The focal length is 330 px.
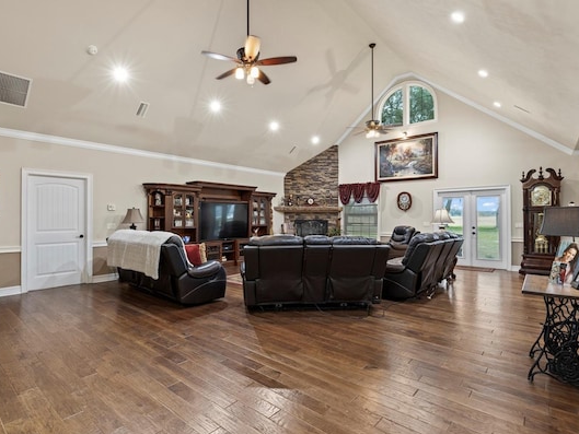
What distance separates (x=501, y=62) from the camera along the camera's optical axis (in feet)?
14.0

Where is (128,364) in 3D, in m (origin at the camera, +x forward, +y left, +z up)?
(2.73, 1.38, -1.26)

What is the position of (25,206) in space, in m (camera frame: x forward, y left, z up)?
(5.11, 4.32, 0.18)

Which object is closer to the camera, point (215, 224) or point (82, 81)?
point (82, 81)

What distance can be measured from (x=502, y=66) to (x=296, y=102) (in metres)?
4.18

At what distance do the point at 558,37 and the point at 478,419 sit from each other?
323cm

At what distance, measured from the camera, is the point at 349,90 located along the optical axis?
27.1 ft

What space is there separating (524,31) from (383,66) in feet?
17.2

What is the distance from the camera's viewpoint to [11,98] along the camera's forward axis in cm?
458

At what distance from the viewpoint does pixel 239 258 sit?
8.52 metres

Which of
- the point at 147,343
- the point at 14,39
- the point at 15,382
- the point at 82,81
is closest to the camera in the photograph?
the point at 15,382

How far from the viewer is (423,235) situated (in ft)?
15.8

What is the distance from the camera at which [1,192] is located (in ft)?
16.0

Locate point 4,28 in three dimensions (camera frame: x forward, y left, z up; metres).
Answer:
(3.76, 3.45, 2.28)

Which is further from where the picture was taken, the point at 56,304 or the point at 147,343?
the point at 56,304

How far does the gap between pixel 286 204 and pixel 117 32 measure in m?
6.89

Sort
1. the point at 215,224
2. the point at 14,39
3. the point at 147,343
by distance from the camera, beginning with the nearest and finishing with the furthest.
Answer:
the point at 147,343
the point at 14,39
the point at 215,224

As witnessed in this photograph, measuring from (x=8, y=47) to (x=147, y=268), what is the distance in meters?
3.34

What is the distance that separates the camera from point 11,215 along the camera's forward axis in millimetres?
4985

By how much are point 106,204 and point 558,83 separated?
7205 mm

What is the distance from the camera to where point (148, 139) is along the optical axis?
6.55 meters

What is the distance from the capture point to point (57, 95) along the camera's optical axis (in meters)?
4.86

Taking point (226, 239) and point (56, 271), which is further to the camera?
point (226, 239)
